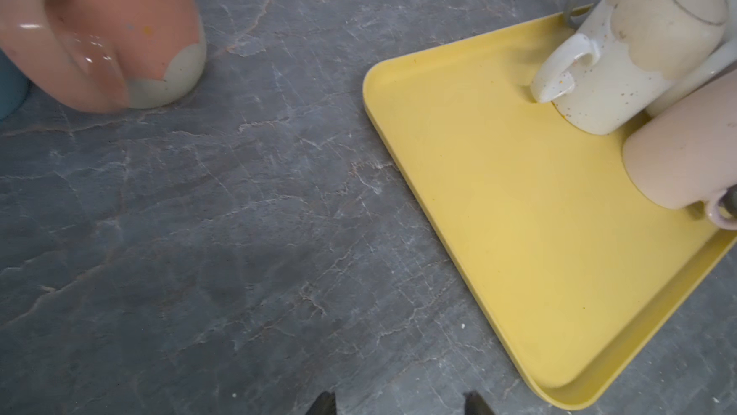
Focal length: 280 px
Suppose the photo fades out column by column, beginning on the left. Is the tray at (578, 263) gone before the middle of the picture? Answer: No
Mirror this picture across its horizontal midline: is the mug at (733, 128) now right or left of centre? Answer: Right
